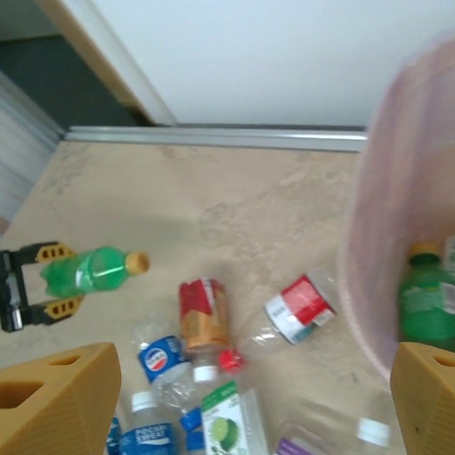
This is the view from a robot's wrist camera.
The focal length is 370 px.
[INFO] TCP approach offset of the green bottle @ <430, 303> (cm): 20.9
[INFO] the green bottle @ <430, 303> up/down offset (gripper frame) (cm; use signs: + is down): +14.8
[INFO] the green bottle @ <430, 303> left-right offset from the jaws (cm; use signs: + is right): +16.2
